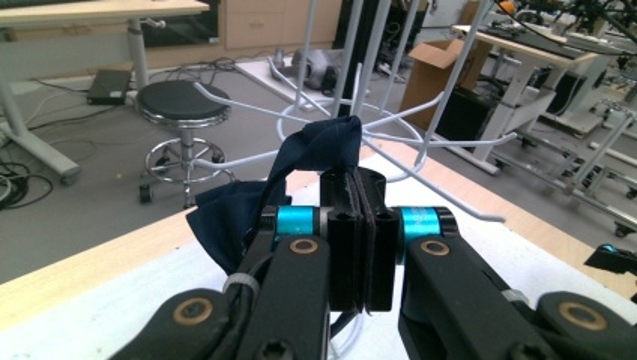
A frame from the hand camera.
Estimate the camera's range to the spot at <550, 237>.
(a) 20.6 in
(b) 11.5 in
a
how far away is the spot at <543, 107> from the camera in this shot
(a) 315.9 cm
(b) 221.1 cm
b
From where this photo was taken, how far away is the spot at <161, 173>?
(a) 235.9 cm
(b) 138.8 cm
b
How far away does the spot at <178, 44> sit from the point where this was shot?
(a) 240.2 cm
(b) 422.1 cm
a
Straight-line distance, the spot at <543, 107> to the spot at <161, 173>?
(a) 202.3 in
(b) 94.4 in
b
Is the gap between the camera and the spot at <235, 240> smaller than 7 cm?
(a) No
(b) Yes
a
